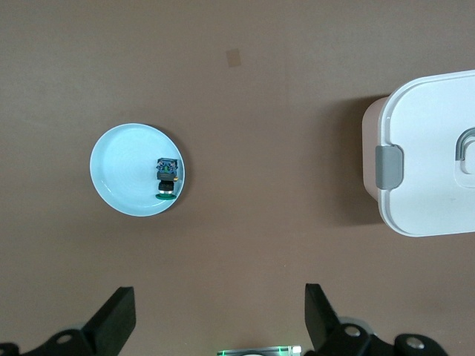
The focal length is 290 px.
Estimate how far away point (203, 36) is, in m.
0.515
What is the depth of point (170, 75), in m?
0.531
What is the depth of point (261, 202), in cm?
58.7
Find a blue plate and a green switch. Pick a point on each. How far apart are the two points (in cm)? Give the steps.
Blue plate: at (119, 167), depth: about 57.1 cm
Green switch: at (168, 178), depth: about 54.6 cm
Offset in the image plane: about 10.6 cm
Depth offset = 57.1 - 54.6 = 2.5 cm
Distance = sqrt(offset in the image plane^2 + depth offset^2) = sqrt(10.6^2 + 2.5^2) = 10.9 cm
